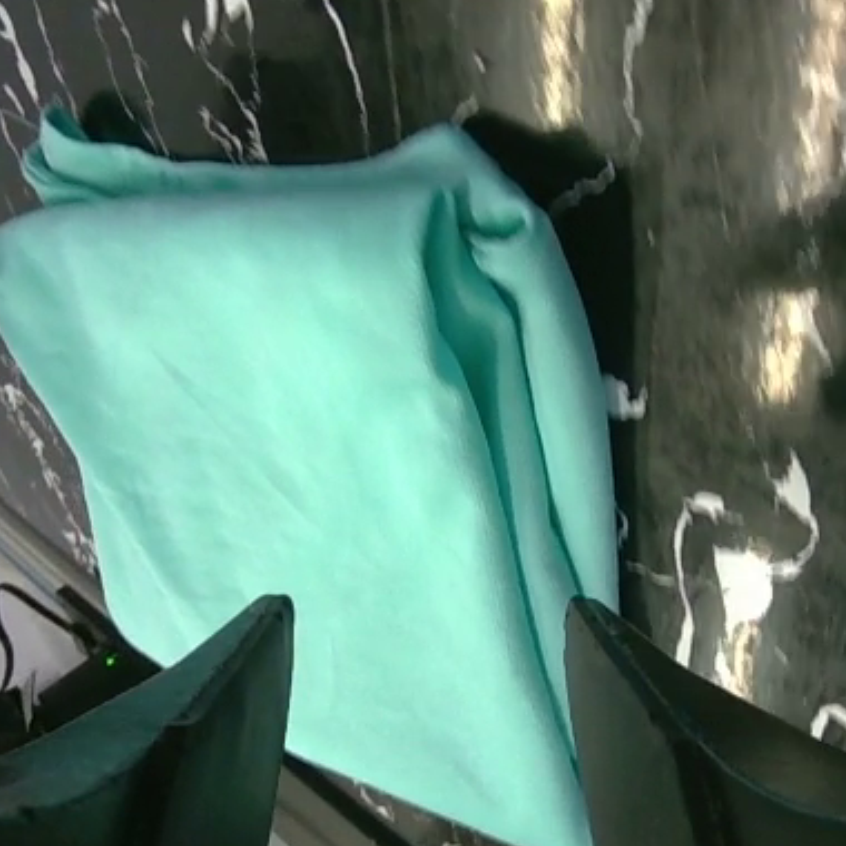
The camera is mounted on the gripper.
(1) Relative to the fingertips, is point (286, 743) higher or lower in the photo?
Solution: lower
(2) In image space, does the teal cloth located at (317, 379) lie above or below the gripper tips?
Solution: above
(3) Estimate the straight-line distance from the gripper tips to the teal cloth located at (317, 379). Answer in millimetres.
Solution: 77
